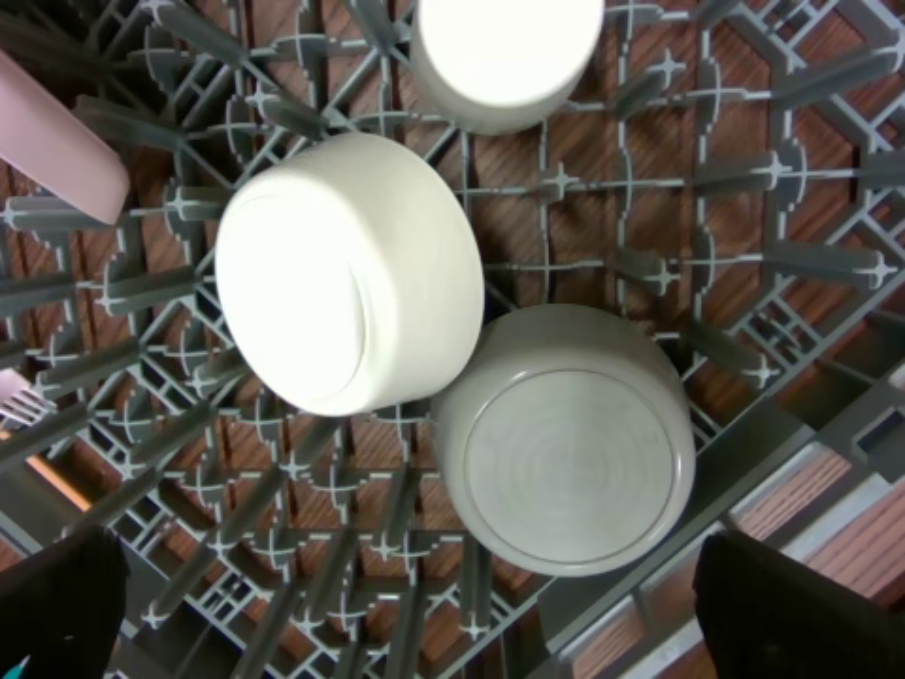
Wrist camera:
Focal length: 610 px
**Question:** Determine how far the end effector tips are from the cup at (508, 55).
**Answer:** 6.4 inches

